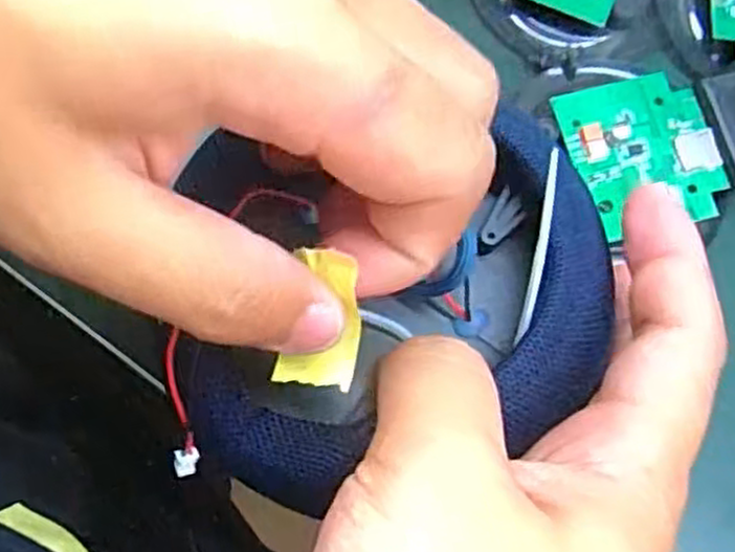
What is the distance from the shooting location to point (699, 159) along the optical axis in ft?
1.004

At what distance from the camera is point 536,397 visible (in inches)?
7.52

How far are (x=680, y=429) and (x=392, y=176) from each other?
0.085 meters

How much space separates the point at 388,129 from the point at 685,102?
0.692ft

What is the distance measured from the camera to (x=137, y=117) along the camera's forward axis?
0.132 meters

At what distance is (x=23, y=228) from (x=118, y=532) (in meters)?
0.302

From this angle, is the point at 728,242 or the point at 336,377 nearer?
the point at 336,377

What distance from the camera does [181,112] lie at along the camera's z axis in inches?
5.23

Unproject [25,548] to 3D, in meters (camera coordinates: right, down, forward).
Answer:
(-0.171, 0.137, 0.368)

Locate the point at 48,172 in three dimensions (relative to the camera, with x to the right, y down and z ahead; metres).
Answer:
(-0.055, -0.018, 0.130)

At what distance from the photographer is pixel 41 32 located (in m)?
0.125

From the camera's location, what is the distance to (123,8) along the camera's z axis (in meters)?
0.126

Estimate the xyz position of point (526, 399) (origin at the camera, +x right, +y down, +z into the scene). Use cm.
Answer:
(3.7, 3.0, 19.0)

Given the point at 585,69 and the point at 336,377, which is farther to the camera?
the point at 585,69

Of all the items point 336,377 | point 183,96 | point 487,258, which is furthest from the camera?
point 487,258

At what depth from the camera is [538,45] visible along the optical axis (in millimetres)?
328

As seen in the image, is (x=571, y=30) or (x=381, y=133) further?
(x=571, y=30)

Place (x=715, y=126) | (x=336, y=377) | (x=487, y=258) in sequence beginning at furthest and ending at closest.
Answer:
1. (x=715, y=126)
2. (x=487, y=258)
3. (x=336, y=377)

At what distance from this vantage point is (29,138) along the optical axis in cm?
12.8

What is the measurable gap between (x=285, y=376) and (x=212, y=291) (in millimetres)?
40

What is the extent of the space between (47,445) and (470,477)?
0.323 metres

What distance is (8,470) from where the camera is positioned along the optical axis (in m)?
0.385

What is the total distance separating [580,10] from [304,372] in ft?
0.725
